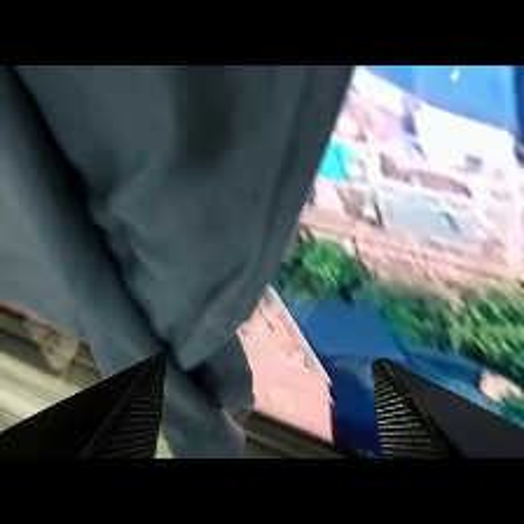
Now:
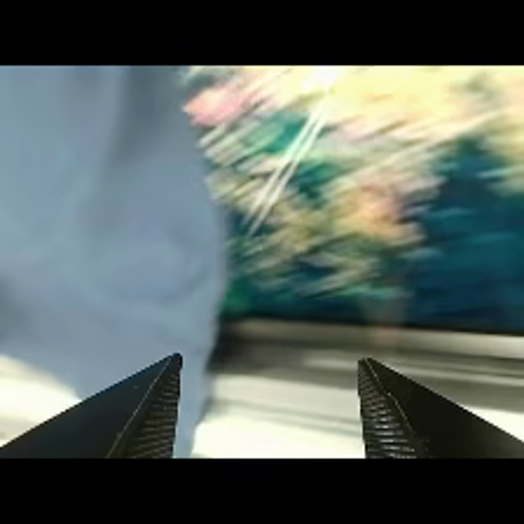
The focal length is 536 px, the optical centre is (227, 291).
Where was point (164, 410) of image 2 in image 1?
on the gripper
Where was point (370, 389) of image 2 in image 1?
on the gripper
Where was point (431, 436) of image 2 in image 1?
on the gripper
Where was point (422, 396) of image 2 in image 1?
on the gripper
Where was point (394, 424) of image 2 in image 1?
on the gripper
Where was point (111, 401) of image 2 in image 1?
on the gripper
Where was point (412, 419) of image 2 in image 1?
on the gripper
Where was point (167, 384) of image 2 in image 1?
on the gripper
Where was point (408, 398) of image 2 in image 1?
on the gripper
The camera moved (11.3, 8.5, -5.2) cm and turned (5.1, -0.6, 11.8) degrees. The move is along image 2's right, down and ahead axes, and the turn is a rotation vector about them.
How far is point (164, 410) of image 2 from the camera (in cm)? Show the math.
Same point in image 1: it moves with the camera, so can't triangulate
Depth ~ 15.0 cm
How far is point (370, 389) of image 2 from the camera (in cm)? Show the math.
Same point in image 1: it moves with the camera, so can't triangulate
Depth ~ 15.3 cm
